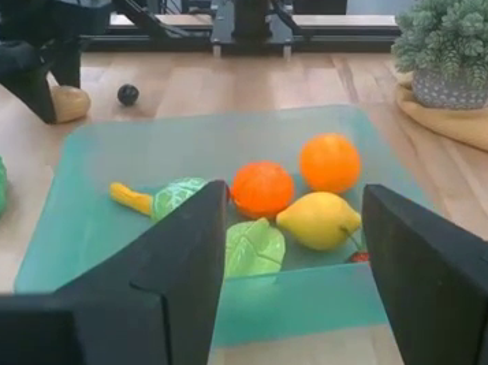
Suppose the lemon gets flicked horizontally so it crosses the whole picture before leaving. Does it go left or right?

Left

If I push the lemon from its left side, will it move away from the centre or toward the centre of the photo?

Away from the centre

